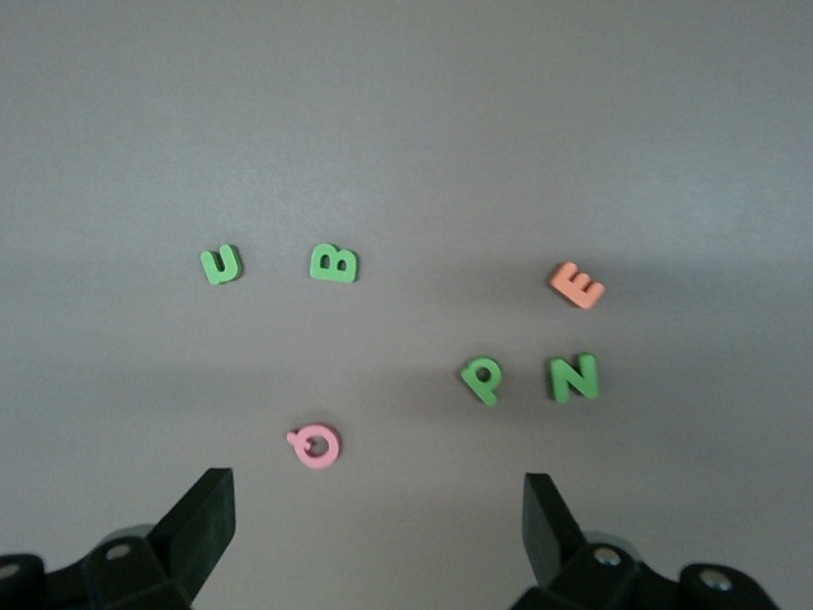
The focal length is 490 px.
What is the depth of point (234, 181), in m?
0.340
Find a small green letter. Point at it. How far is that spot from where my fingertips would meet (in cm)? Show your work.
Where the fingertips would meet: at (379, 496), depth ≈ 16.4 cm
Small green letter: at (480, 374), depth ≈ 35.2 cm
Forward = object depth - fingertip depth = 35.2 - 16.4 = 18.8 cm
Right of the fingertips ≈ 6.0 cm
Down from the fingertips ≈ -1.7 cm
Straight-line distance = sqrt(forward^2 + right^2 + down^2) = sqrt(18.8^2 + 6.0^2 + (-1.7)^2) = 19.8 cm
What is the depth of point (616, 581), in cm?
9.7
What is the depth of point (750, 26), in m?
0.316
